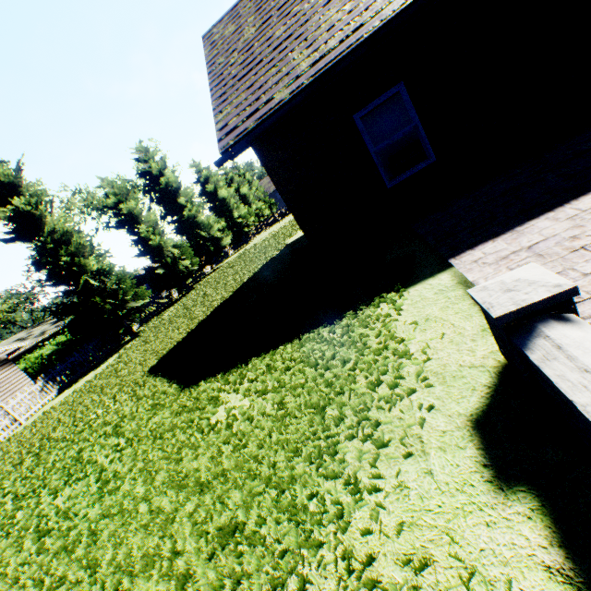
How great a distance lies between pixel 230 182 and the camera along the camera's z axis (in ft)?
156

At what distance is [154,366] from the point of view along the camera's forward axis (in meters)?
8.23

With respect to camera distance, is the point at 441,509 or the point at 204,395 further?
the point at 204,395

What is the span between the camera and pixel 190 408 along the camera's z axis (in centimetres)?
470

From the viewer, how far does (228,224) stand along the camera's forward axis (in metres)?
38.8

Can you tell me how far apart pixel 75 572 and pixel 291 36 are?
31.5 ft

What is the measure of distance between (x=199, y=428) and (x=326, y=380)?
197cm

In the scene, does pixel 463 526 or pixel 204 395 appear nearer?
pixel 463 526

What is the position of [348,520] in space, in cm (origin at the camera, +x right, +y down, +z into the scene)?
(35, 150, 196)

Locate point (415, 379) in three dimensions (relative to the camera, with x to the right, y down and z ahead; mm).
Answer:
(1071, 748, 2646)

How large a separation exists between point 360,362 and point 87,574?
132 inches

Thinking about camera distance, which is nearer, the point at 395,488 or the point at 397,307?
the point at 395,488

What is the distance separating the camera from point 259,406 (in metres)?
3.71

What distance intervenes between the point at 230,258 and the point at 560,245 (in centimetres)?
3449

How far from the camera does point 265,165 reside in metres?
6.50

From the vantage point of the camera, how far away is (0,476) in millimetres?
7391

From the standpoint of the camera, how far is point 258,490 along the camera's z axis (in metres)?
2.55

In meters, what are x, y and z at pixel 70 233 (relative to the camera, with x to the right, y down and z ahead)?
(-12.63, -3.50, 16.59)

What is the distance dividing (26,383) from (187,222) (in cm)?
1853

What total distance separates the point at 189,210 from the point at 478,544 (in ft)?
105

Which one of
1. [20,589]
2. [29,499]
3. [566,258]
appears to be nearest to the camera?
[566,258]

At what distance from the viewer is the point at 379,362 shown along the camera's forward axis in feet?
10.4

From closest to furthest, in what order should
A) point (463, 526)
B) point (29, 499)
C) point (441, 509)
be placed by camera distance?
1. point (463, 526)
2. point (441, 509)
3. point (29, 499)
